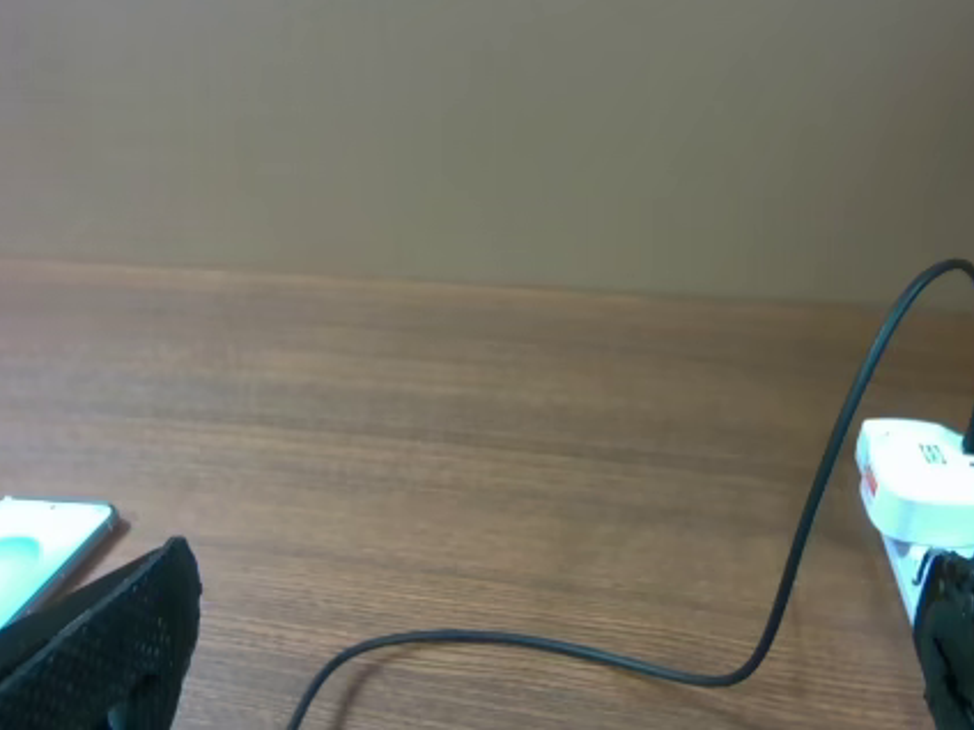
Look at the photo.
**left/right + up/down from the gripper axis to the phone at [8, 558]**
10.1 inches to the left; 6.8 inches down

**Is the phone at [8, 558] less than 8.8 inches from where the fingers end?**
no

